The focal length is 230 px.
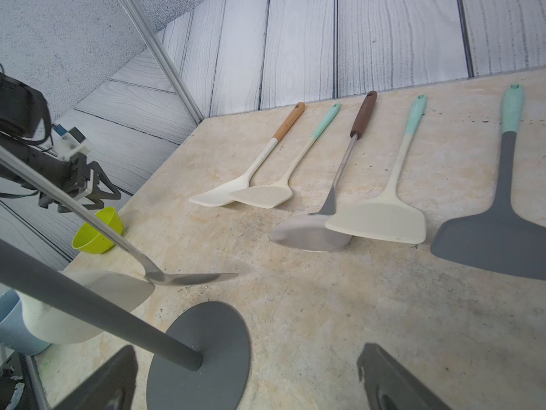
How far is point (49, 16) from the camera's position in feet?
1.655

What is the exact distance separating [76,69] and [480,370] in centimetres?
86.8

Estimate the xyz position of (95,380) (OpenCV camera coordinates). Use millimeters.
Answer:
(-56, 52, 65)

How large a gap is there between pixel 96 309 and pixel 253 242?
21.6 cm

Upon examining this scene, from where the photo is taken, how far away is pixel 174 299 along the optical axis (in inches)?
12.83

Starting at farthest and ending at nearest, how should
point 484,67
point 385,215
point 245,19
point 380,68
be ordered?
point 245,19 → point 380,68 → point 484,67 → point 385,215

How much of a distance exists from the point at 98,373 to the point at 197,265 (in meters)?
0.297

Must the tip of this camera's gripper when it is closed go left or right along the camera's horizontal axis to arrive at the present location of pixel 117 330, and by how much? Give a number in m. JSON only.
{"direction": "left", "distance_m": 0.115}

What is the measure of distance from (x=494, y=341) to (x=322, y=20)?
0.528 metres

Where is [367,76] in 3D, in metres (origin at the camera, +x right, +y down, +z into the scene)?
(0.186, -0.238, 0.493)

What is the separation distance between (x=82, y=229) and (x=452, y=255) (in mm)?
670

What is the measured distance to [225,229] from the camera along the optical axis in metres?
0.385

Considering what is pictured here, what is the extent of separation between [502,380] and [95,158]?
80.8 centimetres

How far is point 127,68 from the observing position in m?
0.641

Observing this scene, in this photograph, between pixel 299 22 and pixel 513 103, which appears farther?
pixel 299 22

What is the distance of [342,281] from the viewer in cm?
26.0

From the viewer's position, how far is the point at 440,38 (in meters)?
0.410

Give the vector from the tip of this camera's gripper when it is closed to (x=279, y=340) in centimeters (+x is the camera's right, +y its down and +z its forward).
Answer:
(1.5, 8.0, 14.9)

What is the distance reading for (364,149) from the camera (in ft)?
1.267

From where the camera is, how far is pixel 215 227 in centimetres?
39.7

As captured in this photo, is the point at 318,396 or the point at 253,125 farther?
the point at 253,125

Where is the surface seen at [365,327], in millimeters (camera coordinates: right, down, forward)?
(88, 111, 224)

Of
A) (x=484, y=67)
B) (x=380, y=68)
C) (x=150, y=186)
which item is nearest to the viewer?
(x=484, y=67)

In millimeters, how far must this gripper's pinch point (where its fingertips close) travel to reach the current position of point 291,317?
175

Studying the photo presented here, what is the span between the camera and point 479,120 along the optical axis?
34.0cm

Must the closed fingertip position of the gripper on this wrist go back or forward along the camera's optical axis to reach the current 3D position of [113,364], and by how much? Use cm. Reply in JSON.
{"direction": "back", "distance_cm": 2.0}

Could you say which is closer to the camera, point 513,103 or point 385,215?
point 385,215
